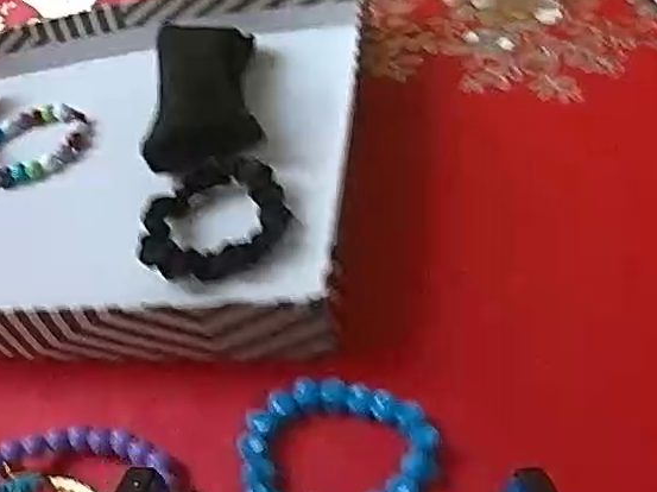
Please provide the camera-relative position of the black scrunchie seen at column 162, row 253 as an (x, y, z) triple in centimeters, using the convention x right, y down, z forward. (-6.4, -1.9, 28.4)
